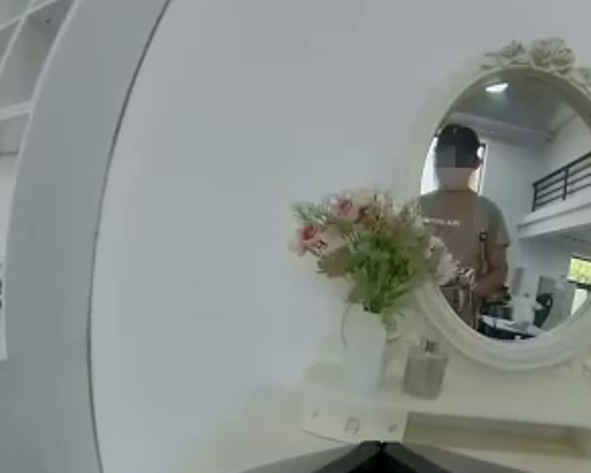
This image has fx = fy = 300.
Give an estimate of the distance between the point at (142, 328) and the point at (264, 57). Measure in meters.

0.674m or so.

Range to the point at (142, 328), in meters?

I'd estimate 0.706m.

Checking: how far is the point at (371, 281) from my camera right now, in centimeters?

43.4cm or so.

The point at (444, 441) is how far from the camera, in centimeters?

The point at (444, 441) sits about 41.0cm away.

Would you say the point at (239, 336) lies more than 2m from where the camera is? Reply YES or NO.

NO

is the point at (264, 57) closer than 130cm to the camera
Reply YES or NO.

YES

